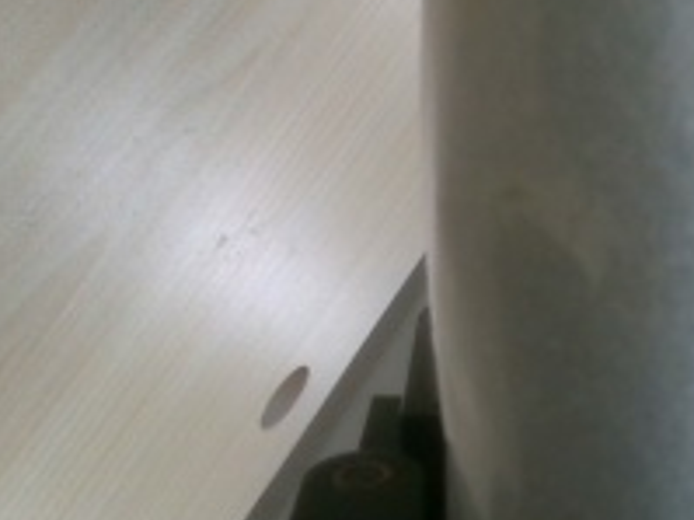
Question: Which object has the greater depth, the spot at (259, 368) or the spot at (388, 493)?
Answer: the spot at (259, 368)

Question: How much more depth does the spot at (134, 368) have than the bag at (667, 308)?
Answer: 295 millimeters

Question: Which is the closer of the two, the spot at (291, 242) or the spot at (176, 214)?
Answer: the spot at (176, 214)

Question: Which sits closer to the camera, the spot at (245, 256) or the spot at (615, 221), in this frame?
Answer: the spot at (615, 221)

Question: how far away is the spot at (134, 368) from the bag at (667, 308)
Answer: 319 millimeters

